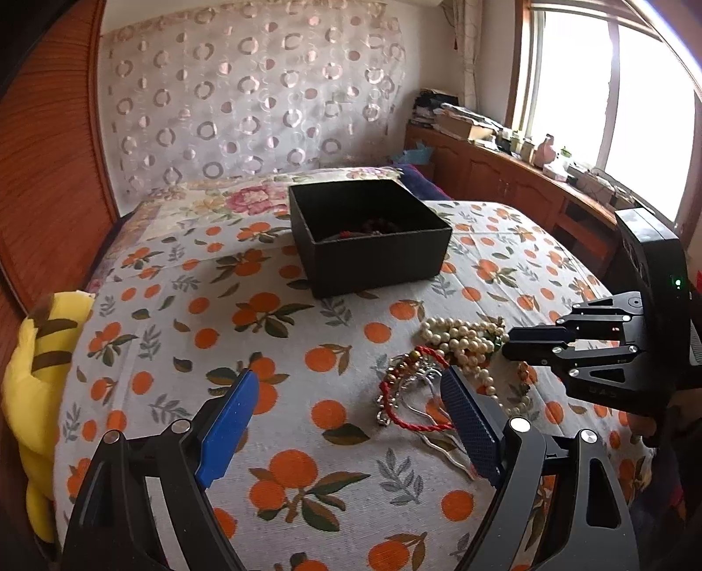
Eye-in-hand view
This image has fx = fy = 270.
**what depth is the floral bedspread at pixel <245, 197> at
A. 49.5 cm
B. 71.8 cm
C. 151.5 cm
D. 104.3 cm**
D

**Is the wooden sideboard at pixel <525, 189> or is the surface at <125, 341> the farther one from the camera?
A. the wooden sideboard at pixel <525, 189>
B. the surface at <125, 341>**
A

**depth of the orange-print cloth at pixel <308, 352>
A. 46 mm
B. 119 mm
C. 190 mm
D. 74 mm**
C

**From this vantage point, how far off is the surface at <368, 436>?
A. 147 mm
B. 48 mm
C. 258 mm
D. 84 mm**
A

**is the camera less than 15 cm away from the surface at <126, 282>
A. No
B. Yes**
A

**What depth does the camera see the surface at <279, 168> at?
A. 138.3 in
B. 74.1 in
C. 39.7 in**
B

